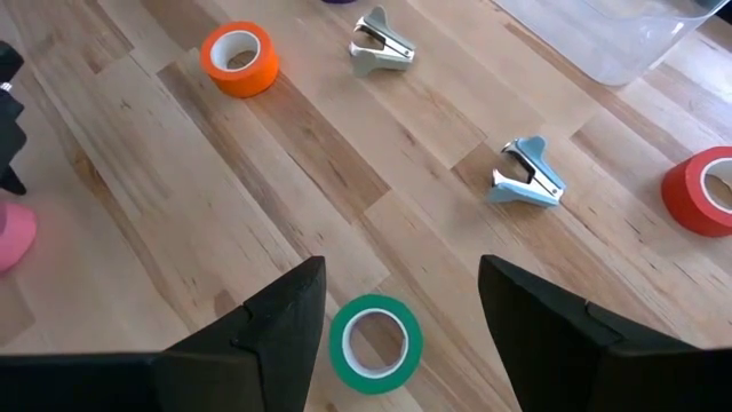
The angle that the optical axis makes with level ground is 72°.
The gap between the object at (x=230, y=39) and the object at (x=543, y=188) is 199 millimetres.
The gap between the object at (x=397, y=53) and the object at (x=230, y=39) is 64 millimetres.
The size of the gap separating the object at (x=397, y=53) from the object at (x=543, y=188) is 110 millimetres.
